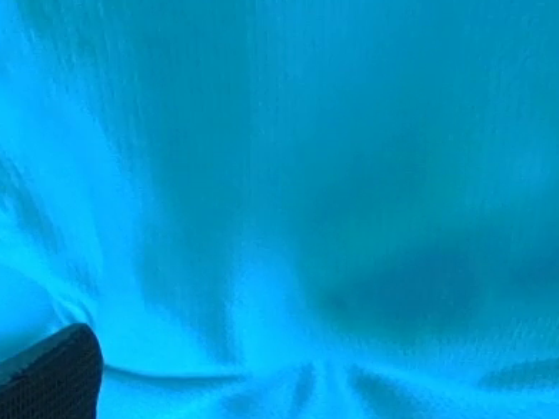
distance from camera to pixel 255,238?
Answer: 6.7 in
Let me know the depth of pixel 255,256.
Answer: 6.8 in
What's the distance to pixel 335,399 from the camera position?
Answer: 7.2 in
